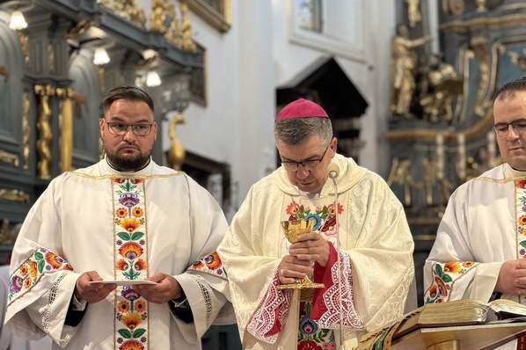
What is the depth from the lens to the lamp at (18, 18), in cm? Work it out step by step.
Edge pixels: (17, 9), (17, 30)
Actual size parallel to the image plane ≈ 14.1 cm
Size in the image = 30 - 9 = 21 px
Focal length ≈ 1020 px
Distance = focal length · actual size / size in the image = 1020 · 14.1 / 21 = 684.9 cm
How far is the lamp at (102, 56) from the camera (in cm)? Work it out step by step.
Edge pixels: (101, 46), (101, 65)
Actual size parallel to the image plane ≈ 15.2 cm
Size in the image = 65 - 46 = 19 px
Distance = focal length · actual size / size in the image = 1020 · 15.2 / 19 = 816.0 cm
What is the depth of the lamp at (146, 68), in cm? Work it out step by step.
Edge pixels: (148, 49), (148, 87)
Actual size parallel to the image plane ≈ 34.0 cm
Size in the image = 87 - 49 = 38 px
Distance = focal length · actual size / size in the image = 1020 · 34.0 / 38 = 912.6 cm
